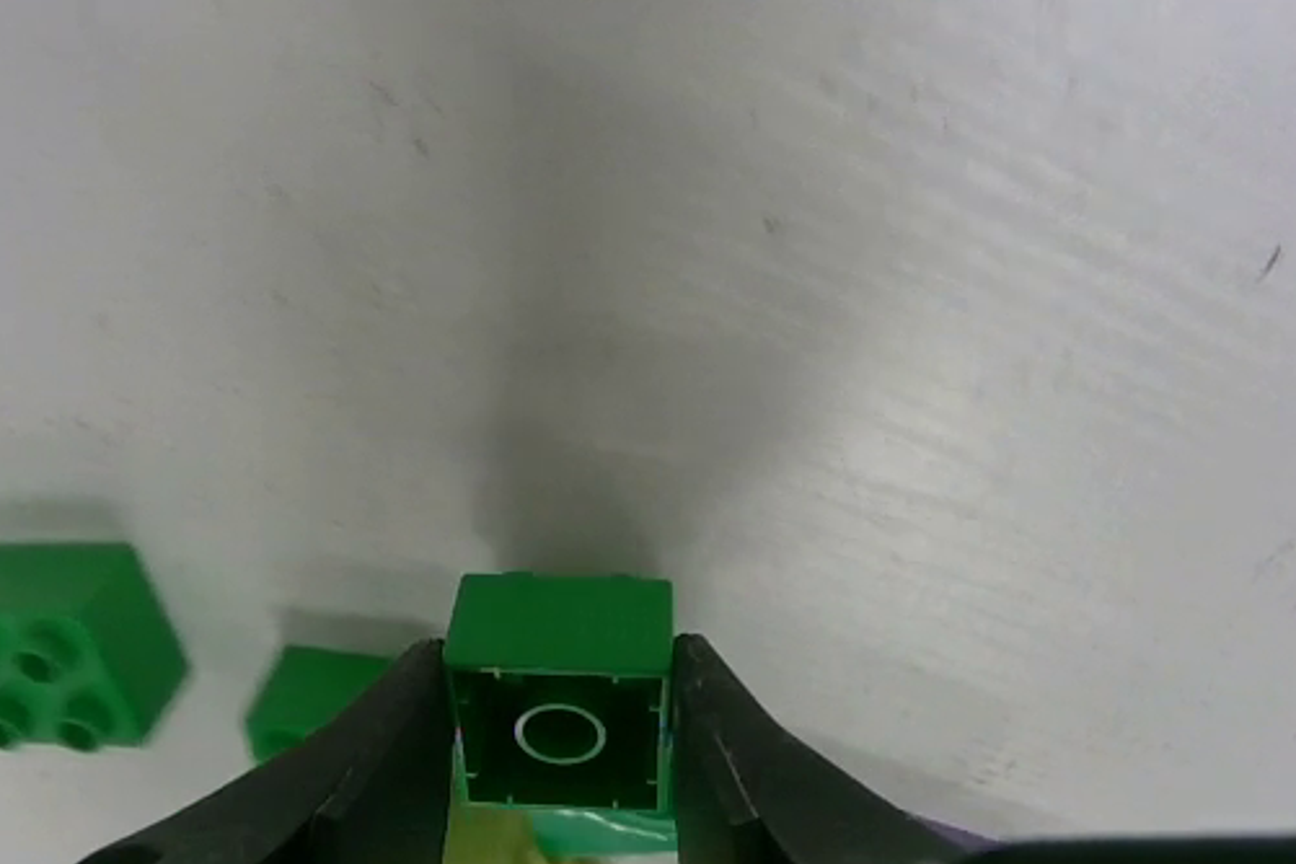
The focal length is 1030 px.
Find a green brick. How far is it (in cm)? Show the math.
Position in the image: (53, 635)
Opposite edges: (49, 544), (49, 741)
Size in the image = 741 - 544 = 197 px
Physical size ≈ 3.4 cm
Distance from the camera = focal length * physical size / size in the image = 1030 * 3.4 / 197 = 17.8 cm
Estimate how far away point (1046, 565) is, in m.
0.154
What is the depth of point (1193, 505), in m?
0.144
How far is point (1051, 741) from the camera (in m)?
0.176
